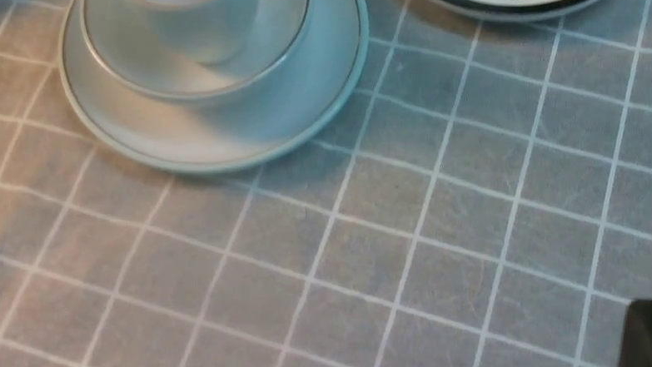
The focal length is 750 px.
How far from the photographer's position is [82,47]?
1.511 feet

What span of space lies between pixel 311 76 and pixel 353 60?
1.06 inches

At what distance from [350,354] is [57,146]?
0.688 ft

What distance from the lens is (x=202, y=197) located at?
436 millimetres

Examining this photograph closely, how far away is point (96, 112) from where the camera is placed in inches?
17.54

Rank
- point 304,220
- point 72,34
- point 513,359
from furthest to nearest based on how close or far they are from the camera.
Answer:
point 72,34
point 304,220
point 513,359

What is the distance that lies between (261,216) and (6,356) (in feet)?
0.482

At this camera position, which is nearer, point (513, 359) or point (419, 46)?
point (513, 359)

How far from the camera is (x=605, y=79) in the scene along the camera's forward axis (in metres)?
0.440

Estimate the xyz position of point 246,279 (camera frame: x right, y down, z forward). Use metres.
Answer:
(-0.042, 0.052, 0.416)

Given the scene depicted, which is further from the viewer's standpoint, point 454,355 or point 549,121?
point 549,121

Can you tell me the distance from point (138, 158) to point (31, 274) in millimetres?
83

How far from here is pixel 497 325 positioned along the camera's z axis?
39.2cm

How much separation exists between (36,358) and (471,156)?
256mm

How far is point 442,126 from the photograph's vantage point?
43.9 centimetres

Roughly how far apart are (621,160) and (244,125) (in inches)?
8.55

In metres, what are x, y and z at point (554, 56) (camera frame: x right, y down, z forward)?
(0.139, -0.078, 0.450)

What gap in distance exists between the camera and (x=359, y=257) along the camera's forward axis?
0.414m

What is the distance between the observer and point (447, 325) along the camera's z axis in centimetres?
39.5

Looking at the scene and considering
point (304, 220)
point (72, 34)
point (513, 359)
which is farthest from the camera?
point (72, 34)

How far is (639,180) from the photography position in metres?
0.415

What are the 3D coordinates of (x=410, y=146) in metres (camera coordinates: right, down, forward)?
(0.049, -0.021, 0.436)
